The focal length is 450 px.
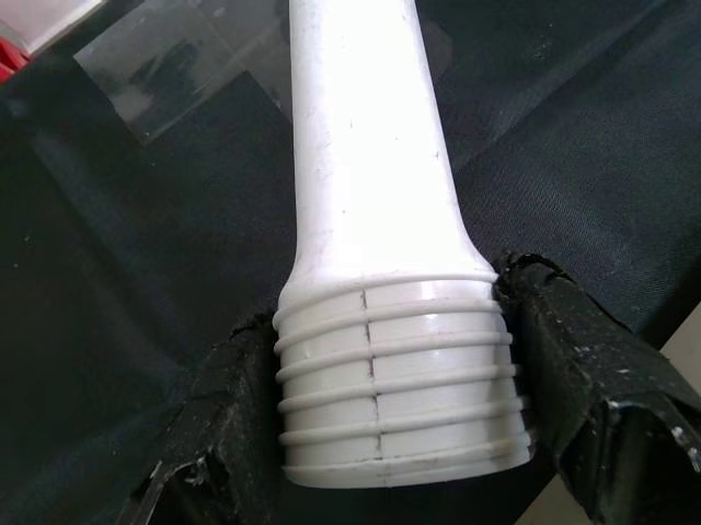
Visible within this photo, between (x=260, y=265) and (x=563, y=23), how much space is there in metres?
0.14

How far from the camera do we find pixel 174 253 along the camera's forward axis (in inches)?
6.15

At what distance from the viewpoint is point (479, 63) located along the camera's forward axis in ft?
0.52

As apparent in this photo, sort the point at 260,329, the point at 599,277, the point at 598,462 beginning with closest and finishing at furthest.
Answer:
the point at 598,462 → the point at 260,329 → the point at 599,277

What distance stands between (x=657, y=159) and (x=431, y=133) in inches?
3.43

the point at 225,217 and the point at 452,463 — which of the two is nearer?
the point at 452,463

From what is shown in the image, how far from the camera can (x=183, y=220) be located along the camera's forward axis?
0.525 feet

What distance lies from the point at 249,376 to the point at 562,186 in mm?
114

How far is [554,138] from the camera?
0.15 meters

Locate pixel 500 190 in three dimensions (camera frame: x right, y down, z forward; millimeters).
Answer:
(48, -22, 144)

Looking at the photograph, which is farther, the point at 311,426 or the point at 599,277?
the point at 599,277

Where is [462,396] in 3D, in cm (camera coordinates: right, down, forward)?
(1.8, 2.2, 7.0)

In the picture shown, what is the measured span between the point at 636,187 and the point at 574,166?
19 mm

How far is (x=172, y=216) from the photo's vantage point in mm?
162

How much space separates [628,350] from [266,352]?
59mm

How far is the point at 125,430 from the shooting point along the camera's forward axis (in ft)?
0.45

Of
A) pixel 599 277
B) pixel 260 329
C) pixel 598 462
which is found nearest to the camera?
pixel 598 462

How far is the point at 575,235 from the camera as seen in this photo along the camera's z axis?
13.3 centimetres

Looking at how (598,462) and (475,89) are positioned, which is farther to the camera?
(475,89)

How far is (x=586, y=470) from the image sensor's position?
6.3cm

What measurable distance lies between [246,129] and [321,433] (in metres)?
0.13

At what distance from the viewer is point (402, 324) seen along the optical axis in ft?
0.24

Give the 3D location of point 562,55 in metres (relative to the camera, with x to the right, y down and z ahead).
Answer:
(0.073, -0.071, 0.154)
